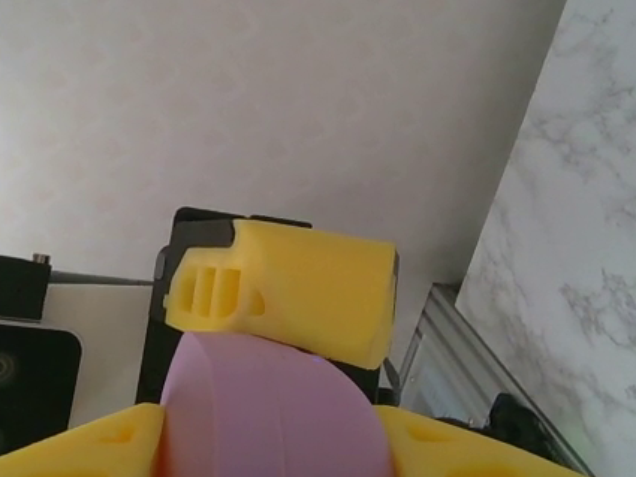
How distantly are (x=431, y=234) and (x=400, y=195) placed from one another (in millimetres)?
75

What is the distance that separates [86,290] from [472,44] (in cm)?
64.3

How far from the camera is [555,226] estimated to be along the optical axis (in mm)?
612

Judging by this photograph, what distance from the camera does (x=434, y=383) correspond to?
78.7 cm

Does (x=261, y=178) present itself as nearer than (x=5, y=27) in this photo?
No

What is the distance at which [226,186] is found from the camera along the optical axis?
70.5 cm

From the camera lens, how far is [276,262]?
0.107 m

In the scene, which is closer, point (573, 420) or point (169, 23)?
point (573, 420)

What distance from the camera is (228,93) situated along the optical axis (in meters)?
0.658

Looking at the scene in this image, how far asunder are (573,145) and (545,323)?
18.0 cm

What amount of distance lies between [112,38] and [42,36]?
74mm

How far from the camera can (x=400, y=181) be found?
0.754 metres

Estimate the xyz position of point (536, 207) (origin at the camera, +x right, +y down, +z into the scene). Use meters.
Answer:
(0.232, -0.034, 0.644)

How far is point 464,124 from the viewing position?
0.742 metres

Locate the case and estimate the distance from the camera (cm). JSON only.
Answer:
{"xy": [273, 443], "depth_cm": 6.9}

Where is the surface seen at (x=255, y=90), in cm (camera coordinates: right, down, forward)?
(-7.3, -17.1, 66.4)

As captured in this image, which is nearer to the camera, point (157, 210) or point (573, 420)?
point (573, 420)

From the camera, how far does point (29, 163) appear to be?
2.107 ft
